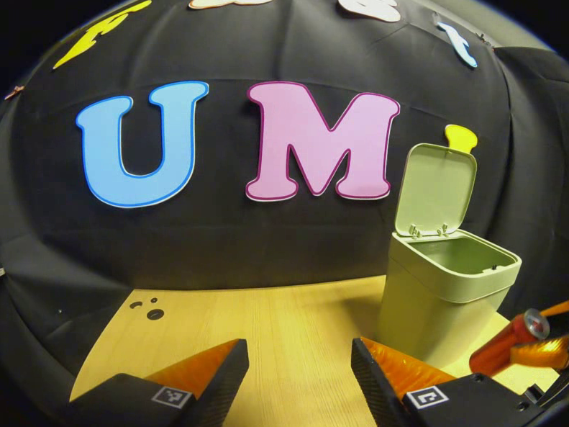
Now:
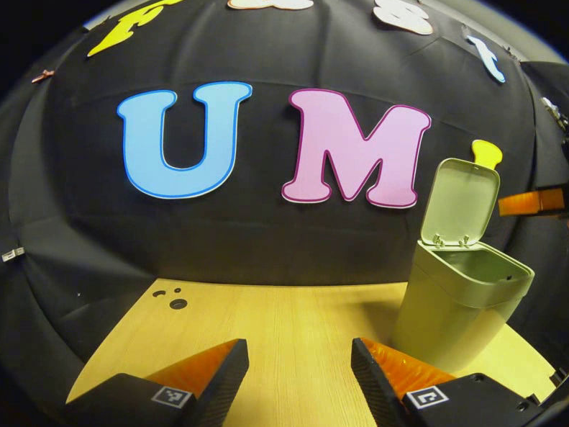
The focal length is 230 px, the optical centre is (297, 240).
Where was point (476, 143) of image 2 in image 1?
[449, 128]
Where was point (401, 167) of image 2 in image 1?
[371, 157]
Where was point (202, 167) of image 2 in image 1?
[162, 172]
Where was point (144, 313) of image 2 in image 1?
[123, 326]
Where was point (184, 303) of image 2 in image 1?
[161, 313]
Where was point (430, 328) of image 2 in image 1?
[413, 324]
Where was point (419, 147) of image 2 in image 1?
[389, 135]
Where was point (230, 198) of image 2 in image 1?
[194, 201]
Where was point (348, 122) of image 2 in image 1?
[311, 113]
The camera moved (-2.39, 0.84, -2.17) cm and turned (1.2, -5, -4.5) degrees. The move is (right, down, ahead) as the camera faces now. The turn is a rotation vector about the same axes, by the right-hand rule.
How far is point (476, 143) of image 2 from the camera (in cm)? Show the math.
Match in image 1: (449, 128)
Lens distortion: too large to triangulate
Depth by eye ≈ 47.4 cm
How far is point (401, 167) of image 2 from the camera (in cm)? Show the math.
Match in image 1: (371, 157)
Lens distortion: too large to triangulate
Depth by eye ≈ 50.9 cm
